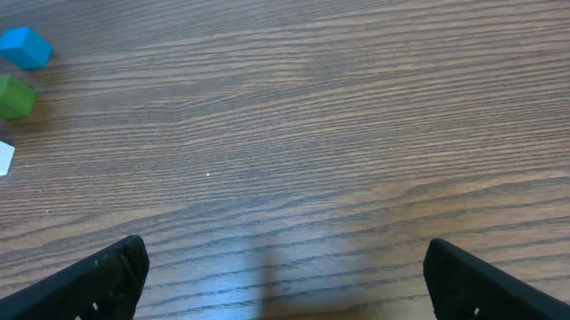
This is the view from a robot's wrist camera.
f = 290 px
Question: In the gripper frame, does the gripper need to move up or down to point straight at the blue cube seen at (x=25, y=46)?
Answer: up

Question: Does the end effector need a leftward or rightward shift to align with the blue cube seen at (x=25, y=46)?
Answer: left

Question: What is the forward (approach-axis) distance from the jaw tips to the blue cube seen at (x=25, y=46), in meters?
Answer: 0.216

